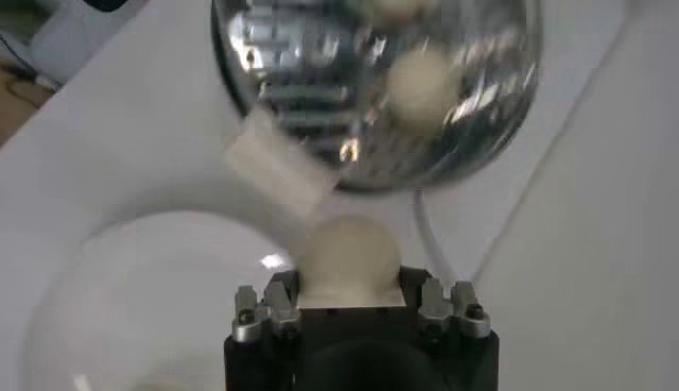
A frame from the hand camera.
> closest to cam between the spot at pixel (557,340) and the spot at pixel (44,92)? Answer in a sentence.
From the camera's viewpoint, the closer of the spot at pixel (557,340) and the spot at pixel (44,92) is the spot at pixel (557,340).
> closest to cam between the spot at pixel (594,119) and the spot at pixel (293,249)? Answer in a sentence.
From the camera's viewpoint, the closer of the spot at pixel (594,119) and the spot at pixel (293,249) is the spot at pixel (293,249).
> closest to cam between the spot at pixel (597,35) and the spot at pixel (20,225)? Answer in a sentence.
From the camera's viewpoint, the closer of the spot at pixel (597,35) and the spot at pixel (20,225) is the spot at pixel (20,225).
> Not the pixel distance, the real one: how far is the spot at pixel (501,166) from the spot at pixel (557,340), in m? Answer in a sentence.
Measured in 3D, the distance from the spot at pixel (501,166) to the spot at pixel (557,340) is 0.329 m.
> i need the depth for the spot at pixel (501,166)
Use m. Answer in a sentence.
From the lens, the spot at pixel (501,166) is about 0.583 m away.
